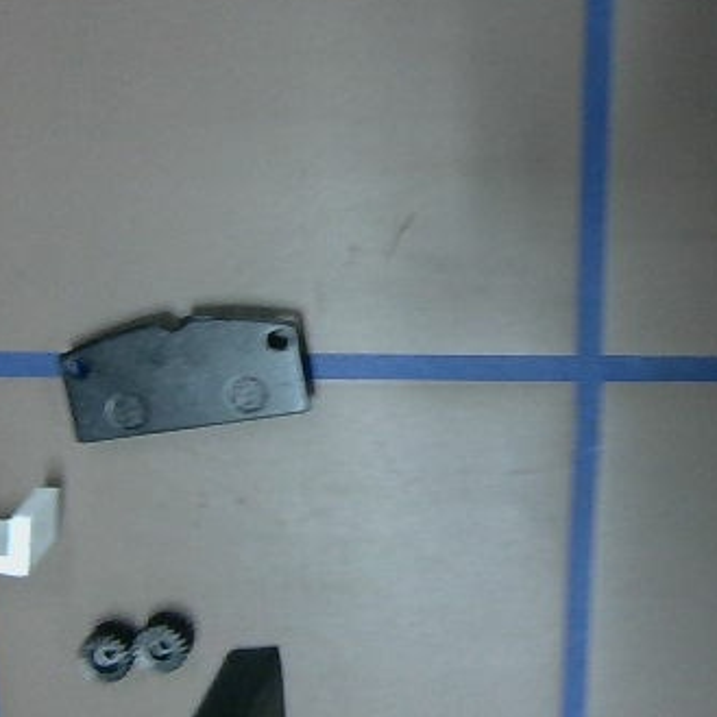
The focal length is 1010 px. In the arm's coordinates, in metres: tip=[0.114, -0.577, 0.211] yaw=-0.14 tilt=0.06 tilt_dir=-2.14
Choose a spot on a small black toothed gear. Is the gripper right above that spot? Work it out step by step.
Small black toothed gear: pixel (164, 641)
Spot straight below the gripper: (559, 355)
Offset right in the image ≈ -0.158 m
Offset up in the image ≈ -0.113 m
Image right, in the arm's axes = (cos(yaw), sin(yaw)) = (cos(-0.14), sin(-0.14)) = (0.990, -0.140)
Image up, in the arm's axes = (-sin(yaw), cos(yaw)) = (0.140, 0.990)
Move = offset right × image right + offset up × image up = -0.158 × (0.990, -0.140) + (-0.113) × (0.140, 0.990) = (-0.172, -0.090) m
Goal = tip + move = (0.114, -0.577) + (-0.172, -0.090) = (-0.058, -0.667) m
Distance to move = √((-0.172)² + (-0.090)²) = 0.194 m
Lined up (within 0.02 m)? 0.194 ≥ 0.02, so no
